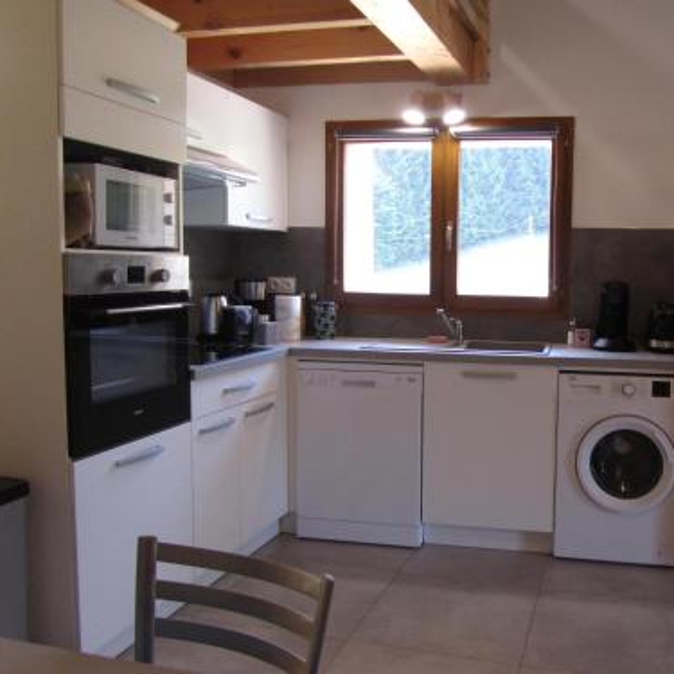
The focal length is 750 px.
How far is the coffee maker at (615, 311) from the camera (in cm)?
360.9
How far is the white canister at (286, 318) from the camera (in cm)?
379.1
